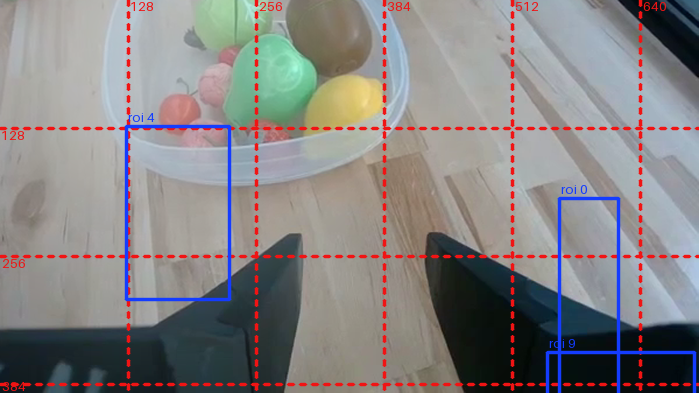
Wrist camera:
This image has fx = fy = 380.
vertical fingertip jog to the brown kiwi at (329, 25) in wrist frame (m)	0.066 up
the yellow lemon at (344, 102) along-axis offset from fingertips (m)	0.114
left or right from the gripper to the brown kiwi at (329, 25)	left
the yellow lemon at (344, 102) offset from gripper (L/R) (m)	0.005 to the left
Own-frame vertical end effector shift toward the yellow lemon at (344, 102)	up
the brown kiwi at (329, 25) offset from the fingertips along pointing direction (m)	0.150
